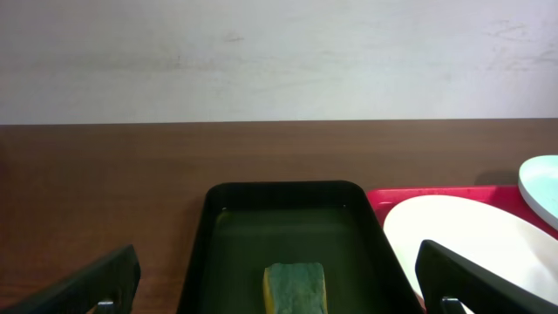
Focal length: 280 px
1. Based on this wrist cam shot, is the red tray at (x=502, y=196) left of where the TCP is now? Reply YES or NO.
NO
2. Fingers closer to the sponge at (x=293, y=280) or the white plate at (x=493, y=238)?
the sponge
3. How far in front of the end effector tip, along its axis, is the dark green tray at (x=285, y=222) (centimeters)? Roughly is fine. Say it as you would aloud.
twenty centimetres
4. Camera-to-red tray at (x=502, y=196) range (centimeters)? Roughly is fine. Say it as you would aloud.
thirty-nine centimetres
